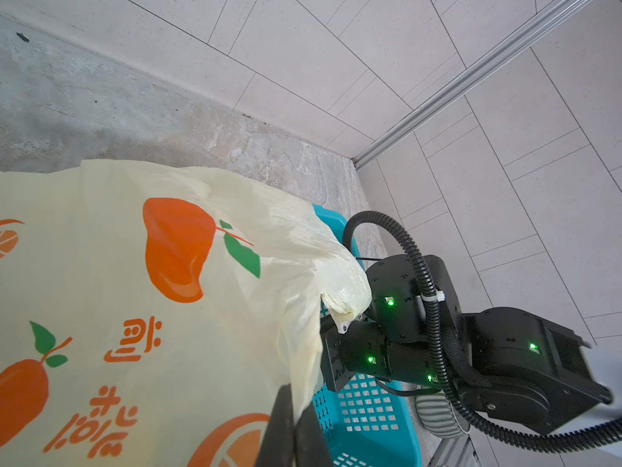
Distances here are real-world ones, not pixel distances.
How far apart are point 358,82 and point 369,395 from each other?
0.570 meters

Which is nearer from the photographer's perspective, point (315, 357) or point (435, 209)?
point (315, 357)

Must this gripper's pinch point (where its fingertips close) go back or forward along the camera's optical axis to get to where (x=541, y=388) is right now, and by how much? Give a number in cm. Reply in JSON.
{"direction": "forward", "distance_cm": 9.1}

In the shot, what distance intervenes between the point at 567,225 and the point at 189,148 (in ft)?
2.477

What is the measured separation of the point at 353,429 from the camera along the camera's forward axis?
0.387 meters

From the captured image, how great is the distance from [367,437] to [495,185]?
0.607m

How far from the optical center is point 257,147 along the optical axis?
498 millimetres

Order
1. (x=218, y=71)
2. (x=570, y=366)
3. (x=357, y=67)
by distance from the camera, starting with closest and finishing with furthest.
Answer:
(x=570, y=366) < (x=218, y=71) < (x=357, y=67)

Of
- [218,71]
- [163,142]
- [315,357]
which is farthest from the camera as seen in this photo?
[218,71]

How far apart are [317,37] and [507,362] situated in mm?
506

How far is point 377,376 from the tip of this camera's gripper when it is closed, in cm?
20.1

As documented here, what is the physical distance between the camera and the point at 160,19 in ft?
1.205

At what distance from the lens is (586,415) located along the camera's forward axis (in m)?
0.176

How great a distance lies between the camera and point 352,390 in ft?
1.301

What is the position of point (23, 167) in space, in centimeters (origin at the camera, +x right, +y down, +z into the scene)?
(-27.9, -6.1, 23.2)

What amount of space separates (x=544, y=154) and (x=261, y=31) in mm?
635

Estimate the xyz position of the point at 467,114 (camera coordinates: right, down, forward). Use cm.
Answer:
(39.8, -28.3, 71.9)

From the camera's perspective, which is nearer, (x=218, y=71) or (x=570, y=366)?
(x=570, y=366)

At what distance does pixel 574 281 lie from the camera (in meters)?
0.581

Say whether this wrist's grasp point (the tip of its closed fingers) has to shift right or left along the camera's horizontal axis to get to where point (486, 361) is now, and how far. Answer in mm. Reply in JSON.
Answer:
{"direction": "right", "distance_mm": 137}

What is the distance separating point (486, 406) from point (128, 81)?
20.51 inches

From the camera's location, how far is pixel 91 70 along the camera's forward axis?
0.322 metres

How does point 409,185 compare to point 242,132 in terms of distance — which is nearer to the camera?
point 242,132

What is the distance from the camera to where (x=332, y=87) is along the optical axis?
576 millimetres

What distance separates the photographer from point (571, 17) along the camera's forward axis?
23.97 inches

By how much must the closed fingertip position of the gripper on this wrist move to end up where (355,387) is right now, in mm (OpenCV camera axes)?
(74, 165, 303)

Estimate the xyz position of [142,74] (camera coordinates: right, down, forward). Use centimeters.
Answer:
(-25.1, -21.8, 37.5)
